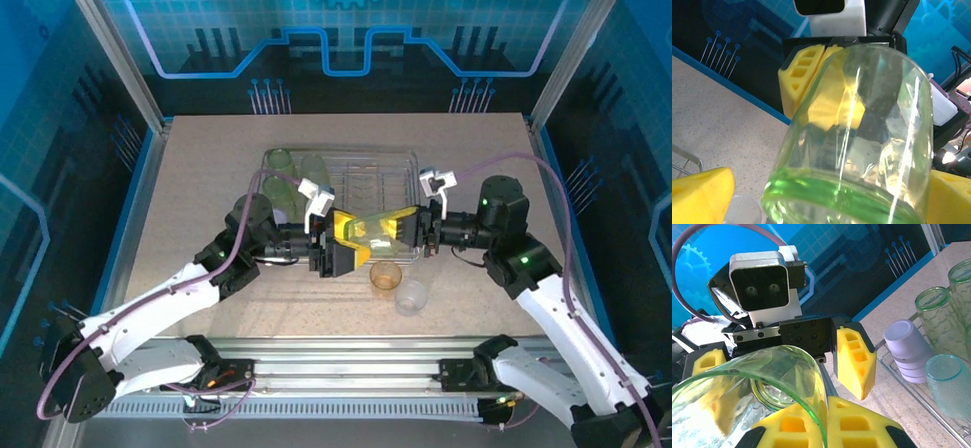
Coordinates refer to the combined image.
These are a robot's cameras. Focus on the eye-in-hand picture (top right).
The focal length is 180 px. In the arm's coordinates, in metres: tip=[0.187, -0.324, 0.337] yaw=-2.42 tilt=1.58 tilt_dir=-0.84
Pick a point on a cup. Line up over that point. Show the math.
Cup: pixel (859, 140)
Where the gripper would land: (823, 178)
Gap right in the picture ≈ -0.007 m (measured in the arm's xy plane; from this camera angle, the point appears right of the landing spot)
Gap up in the picture ≈ -0.009 m (measured in the arm's xy plane; from this camera angle, the point appears above the landing spot)
Picture right, in the arm's axes = (cos(yaw), sin(yaw)) = (cos(-2.42), sin(-2.42)) = (-0.751, -0.661)
Picture up, in the arm's axes = (-sin(yaw), cos(yaw)) = (0.661, -0.751)
Move = gap right × picture right + gap up × picture up = -0.007 × (-0.751, -0.661) + (-0.009) × (0.661, -0.751) = (-0.001, 0.011) m
Target = tip + move = (0.187, -0.324) + (-0.001, 0.011) = (0.186, -0.313) m
Length of the move = √((-0.001)² + 0.011²) = 0.011 m
Already lined up (within 0.02 m)? 0.011 < 0.02, so yes
